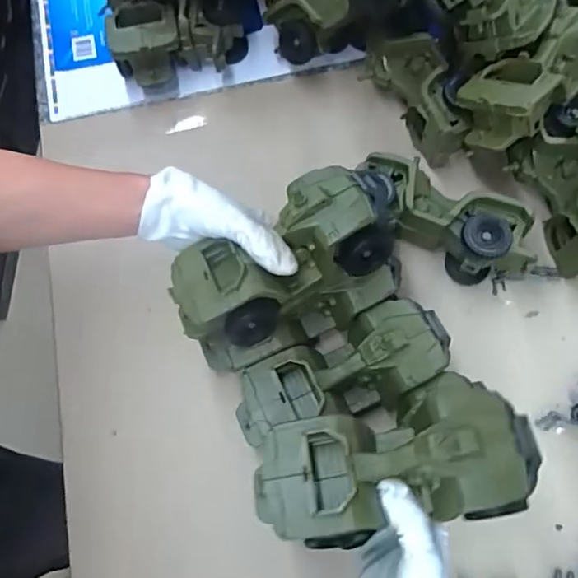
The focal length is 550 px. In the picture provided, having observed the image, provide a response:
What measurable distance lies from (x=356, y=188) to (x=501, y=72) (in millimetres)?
207

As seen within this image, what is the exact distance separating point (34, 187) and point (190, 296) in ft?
0.458

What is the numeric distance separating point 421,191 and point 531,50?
0.529 feet

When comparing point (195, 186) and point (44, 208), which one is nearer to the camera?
point (44, 208)

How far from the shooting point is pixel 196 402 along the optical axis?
1.940 feet

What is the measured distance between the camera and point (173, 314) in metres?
0.594

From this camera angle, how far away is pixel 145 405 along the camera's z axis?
0.589 m

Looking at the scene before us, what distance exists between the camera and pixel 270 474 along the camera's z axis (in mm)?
383

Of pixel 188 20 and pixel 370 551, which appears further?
pixel 188 20

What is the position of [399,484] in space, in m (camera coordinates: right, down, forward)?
(0.077, 0.136, 0.387)

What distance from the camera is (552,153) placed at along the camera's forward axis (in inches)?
21.67

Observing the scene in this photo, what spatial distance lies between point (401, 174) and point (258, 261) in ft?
0.630

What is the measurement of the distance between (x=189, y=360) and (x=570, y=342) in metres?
0.388

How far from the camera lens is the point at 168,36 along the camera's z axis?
0.603m

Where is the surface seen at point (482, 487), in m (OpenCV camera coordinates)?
(0.124, 0.127, 0.355)

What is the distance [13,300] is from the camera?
131.4cm

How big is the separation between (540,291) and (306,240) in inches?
10.58

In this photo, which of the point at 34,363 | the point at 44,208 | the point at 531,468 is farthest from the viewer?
the point at 34,363

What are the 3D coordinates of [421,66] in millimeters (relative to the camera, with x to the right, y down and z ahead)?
(143, -239, 595)

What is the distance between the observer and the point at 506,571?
1.583 feet

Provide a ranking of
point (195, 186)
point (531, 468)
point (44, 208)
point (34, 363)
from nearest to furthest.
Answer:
point (531, 468) < point (44, 208) < point (195, 186) < point (34, 363)

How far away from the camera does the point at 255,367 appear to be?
482mm
